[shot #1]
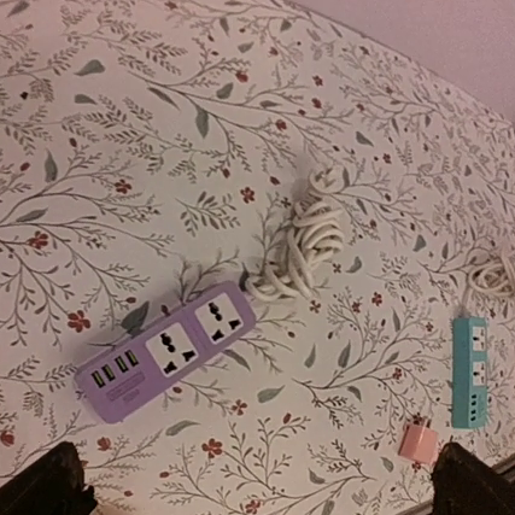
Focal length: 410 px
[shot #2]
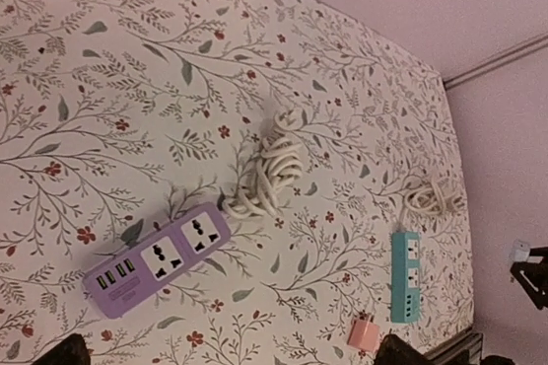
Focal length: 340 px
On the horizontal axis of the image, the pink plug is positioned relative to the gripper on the right.
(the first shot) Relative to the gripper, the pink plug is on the right.
